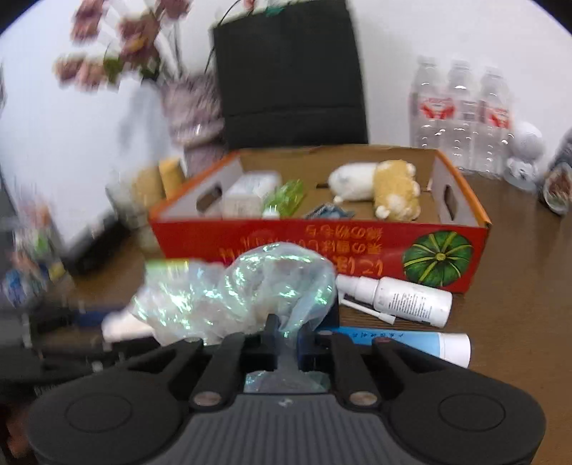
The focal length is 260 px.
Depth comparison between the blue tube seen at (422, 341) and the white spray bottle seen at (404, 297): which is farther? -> white spray bottle
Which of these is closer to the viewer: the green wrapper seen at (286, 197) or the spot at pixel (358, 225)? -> spot at pixel (358, 225)
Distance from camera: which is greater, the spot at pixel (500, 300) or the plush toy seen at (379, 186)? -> plush toy seen at (379, 186)
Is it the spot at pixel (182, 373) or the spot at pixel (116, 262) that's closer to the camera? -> spot at pixel (182, 373)
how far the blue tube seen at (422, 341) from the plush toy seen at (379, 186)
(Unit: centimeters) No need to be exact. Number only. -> 21
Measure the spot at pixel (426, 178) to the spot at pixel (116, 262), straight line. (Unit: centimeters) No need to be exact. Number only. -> 48
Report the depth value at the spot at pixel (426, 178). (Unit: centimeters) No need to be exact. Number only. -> 35
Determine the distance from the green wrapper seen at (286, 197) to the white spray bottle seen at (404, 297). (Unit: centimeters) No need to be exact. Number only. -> 22
